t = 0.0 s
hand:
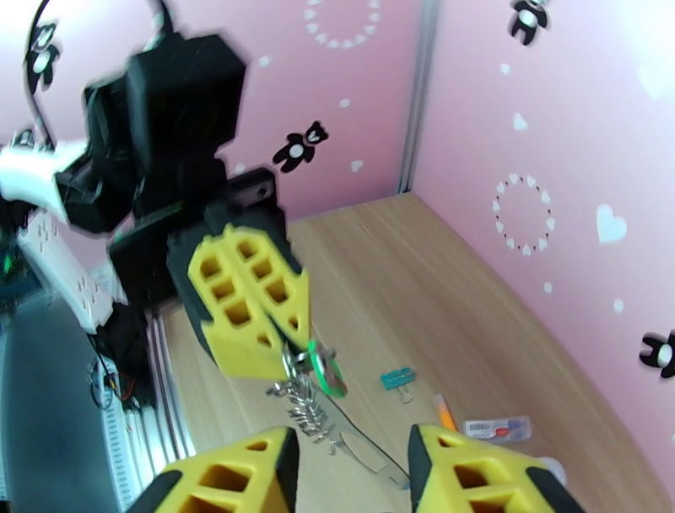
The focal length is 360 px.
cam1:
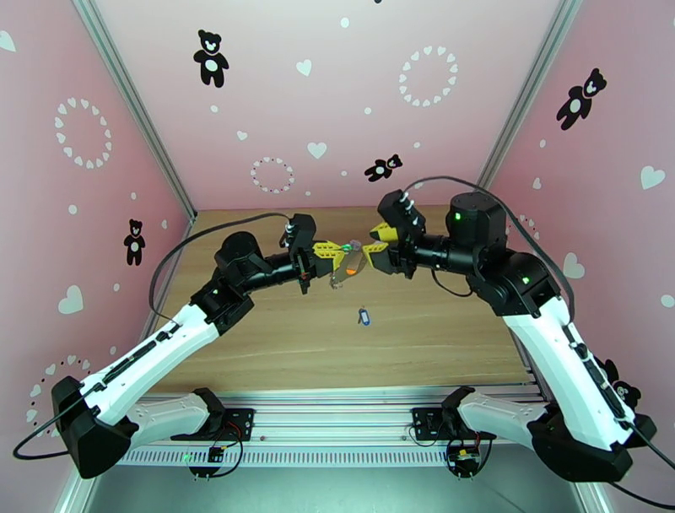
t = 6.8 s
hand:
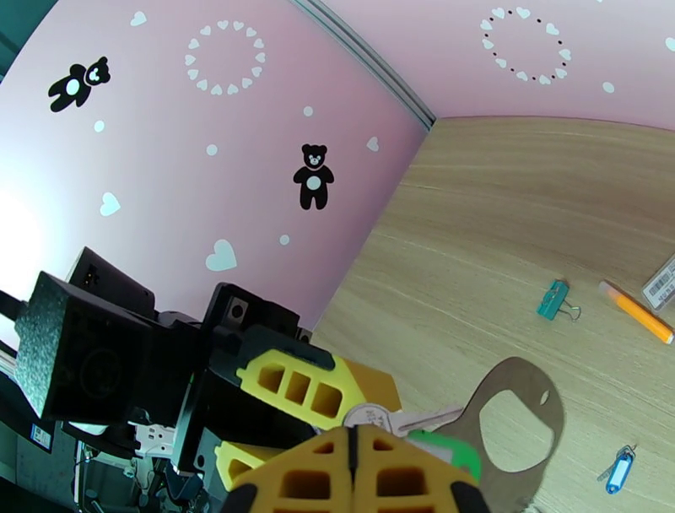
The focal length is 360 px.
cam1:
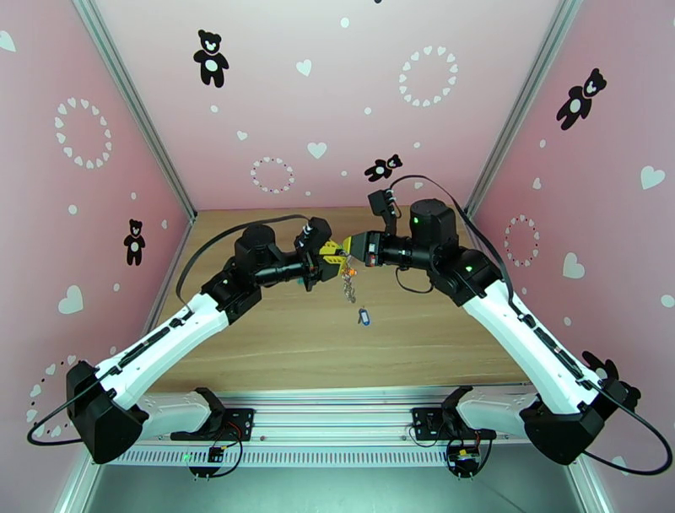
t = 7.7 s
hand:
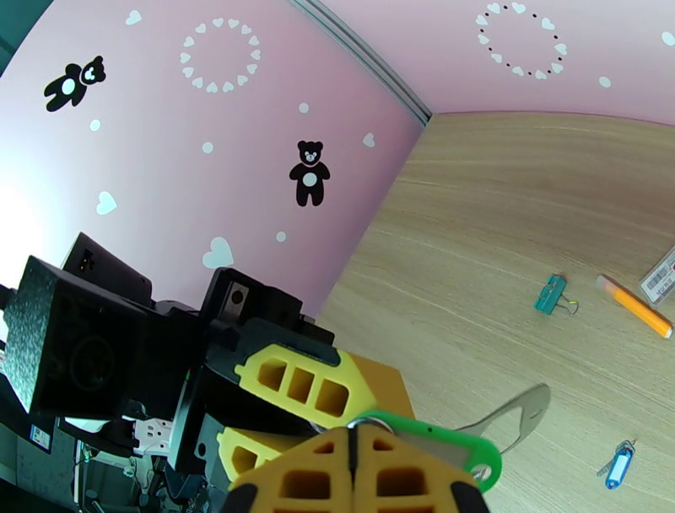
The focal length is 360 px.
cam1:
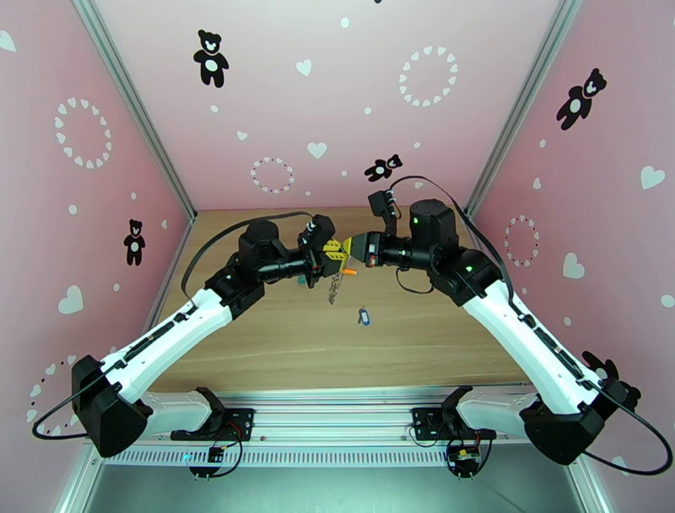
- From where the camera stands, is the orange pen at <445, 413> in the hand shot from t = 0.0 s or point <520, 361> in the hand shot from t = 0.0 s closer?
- the orange pen at <445, 413> in the hand shot from t = 0.0 s
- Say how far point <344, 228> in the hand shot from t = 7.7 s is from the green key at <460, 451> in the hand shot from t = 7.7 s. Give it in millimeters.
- 781 millimetres
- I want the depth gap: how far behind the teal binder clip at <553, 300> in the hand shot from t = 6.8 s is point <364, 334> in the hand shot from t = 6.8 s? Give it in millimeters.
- 247 millimetres
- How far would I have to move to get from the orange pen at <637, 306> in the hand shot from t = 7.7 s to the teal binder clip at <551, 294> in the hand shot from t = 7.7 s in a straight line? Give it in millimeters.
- 130 millimetres
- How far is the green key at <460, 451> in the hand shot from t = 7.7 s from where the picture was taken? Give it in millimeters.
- 92 millimetres
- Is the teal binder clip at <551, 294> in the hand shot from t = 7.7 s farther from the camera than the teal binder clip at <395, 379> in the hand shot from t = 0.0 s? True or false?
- false
